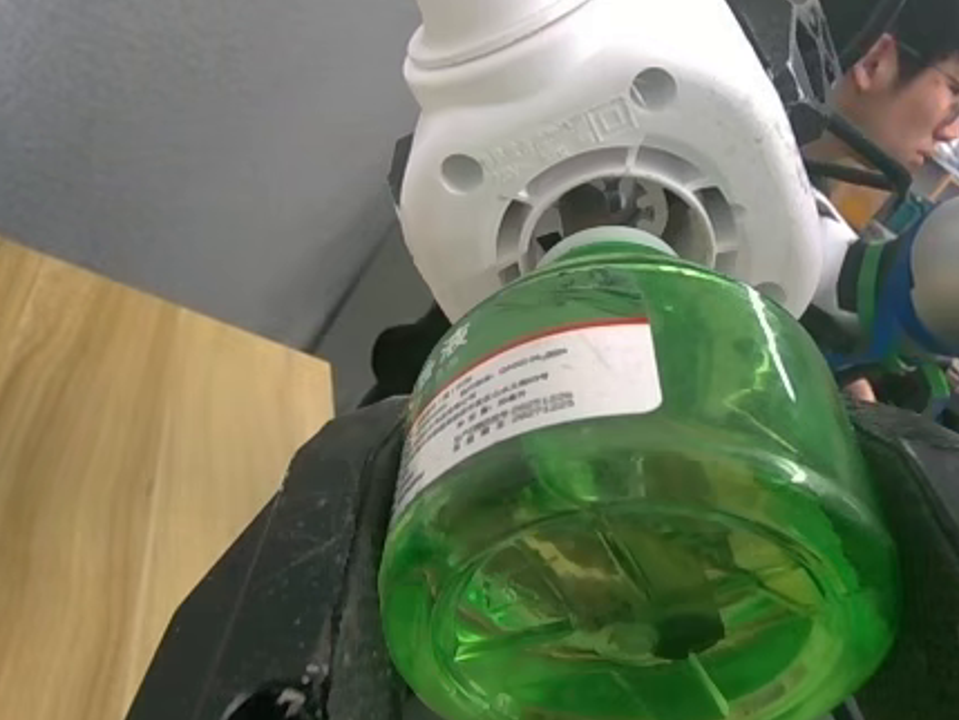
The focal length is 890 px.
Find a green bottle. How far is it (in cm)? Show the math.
Location: (640, 564)
Edges: (381, 588), (848, 426)
Apparent size = √((848 − 381)² + (588 − 426)²) = 494 px
True size ≈ 4.1 cm
Depth = focal length × true size ÷ apparent size = 890 × 4.1 ÷ 494 = 7.4 cm
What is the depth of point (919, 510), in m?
0.069
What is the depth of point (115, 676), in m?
0.333
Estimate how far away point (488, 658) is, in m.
0.076
